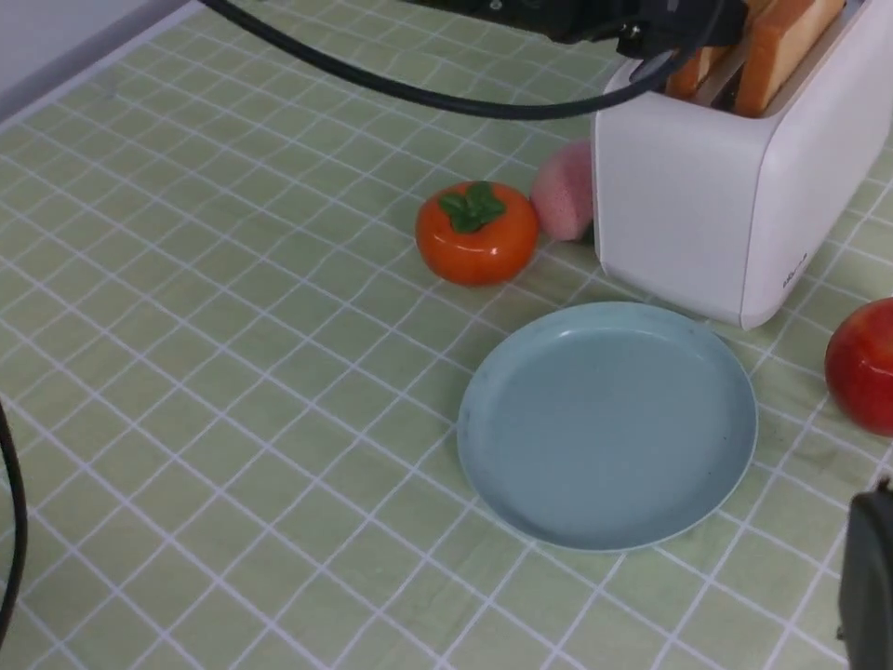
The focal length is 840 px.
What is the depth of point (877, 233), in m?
0.634
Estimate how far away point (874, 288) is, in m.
0.599
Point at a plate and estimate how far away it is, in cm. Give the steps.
Pixel: (606, 429)
Endpoints: (457, 427), (757, 427)
Apparent size = 757 − 457 = 300 px
Real size ≈ 18.8 cm
Depth = focal length × real size / apparent size = 840 × 18.8 / 300 = 52.6 cm
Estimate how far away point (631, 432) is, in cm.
54.0
